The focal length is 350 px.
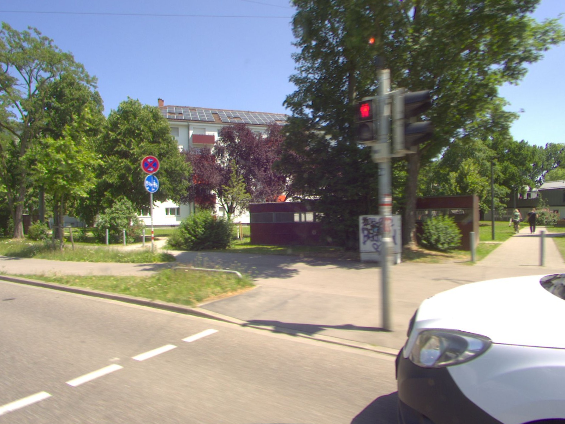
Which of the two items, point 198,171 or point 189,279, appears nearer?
point 189,279

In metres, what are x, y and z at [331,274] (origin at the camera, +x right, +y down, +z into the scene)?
(1.24, 1.50, 8.75)

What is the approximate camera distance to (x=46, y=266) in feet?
36.0

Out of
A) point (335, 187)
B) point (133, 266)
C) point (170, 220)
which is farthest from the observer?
point (170, 220)

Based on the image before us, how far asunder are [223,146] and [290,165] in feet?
64.3

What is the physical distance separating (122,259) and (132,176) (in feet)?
42.5

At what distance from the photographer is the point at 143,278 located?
8034 mm

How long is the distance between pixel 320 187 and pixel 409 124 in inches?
311

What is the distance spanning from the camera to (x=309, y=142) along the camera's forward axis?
12.3m

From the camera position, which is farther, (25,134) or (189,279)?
(25,134)

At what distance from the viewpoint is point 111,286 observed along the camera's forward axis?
7576 millimetres

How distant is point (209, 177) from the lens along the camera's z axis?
28407 millimetres

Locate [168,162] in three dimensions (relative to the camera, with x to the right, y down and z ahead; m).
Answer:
(-8.41, -3.55, 25.60)

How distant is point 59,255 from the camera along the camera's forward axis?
13.0 m

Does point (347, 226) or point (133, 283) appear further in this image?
point (347, 226)

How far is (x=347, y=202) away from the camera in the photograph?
13027 mm

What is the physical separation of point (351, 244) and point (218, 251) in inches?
219

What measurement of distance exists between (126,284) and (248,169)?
73.0ft

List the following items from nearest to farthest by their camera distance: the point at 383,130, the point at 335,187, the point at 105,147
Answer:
1. the point at 383,130
2. the point at 335,187
3. the point at 105,147

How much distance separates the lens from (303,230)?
17.9 m

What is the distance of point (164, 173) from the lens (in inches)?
973

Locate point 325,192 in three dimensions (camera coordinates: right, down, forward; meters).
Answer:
(1.54, -0.68, 12.51)

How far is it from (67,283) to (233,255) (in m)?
5.97
